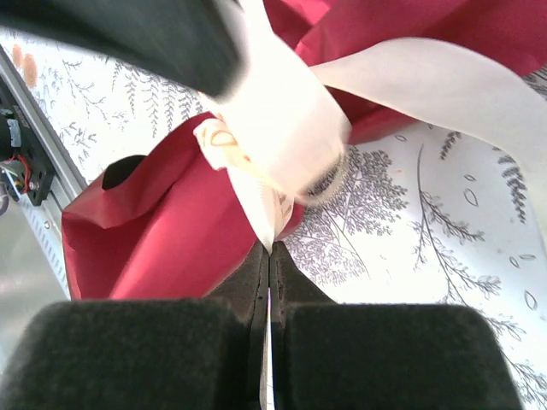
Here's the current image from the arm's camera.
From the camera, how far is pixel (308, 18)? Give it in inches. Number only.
6

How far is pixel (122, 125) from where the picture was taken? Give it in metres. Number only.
0.31

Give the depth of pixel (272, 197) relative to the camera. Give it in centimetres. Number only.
12

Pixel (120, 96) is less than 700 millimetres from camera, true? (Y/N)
Y.

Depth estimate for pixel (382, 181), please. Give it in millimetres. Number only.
179

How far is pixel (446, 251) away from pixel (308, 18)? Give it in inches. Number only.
5

